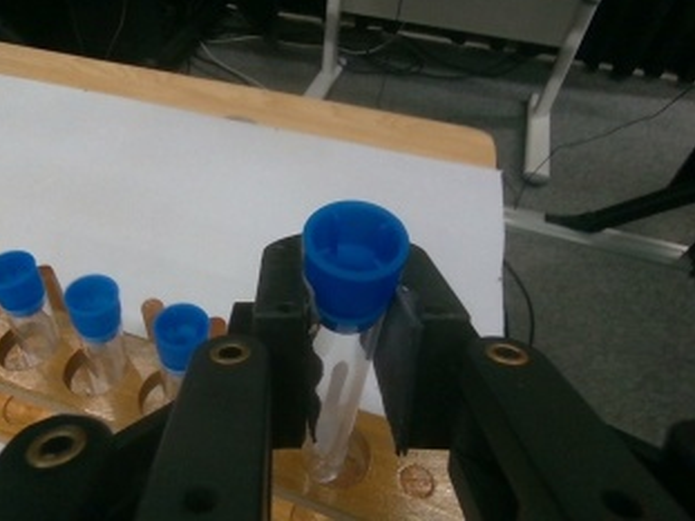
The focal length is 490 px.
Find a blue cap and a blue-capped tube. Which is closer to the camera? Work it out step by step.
Blue cap: at (356, 244), depth ≈ 8.8 cm
Blue-capped tube: at (12, 278), depth ≈ 15.8 cm
Depths: 8.8 < 15.8
Answer: blue cap
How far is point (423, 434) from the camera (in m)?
0.081
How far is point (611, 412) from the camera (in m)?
0.939
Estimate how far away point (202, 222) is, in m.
0.354
